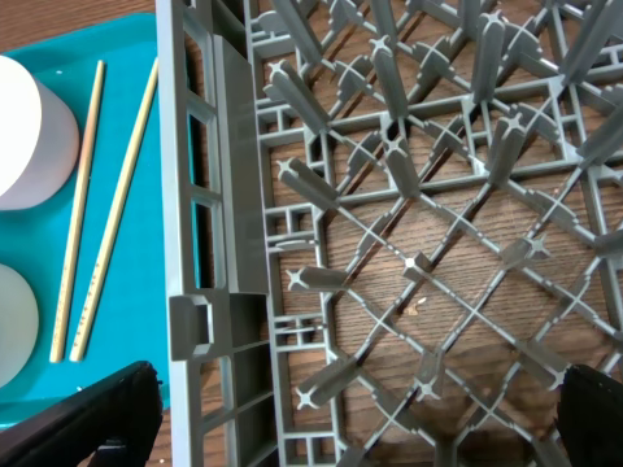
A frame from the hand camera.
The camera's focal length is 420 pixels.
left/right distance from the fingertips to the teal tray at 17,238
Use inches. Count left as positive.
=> 11.0
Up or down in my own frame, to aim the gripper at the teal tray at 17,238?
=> down
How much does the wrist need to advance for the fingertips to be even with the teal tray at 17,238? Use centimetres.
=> 23.4
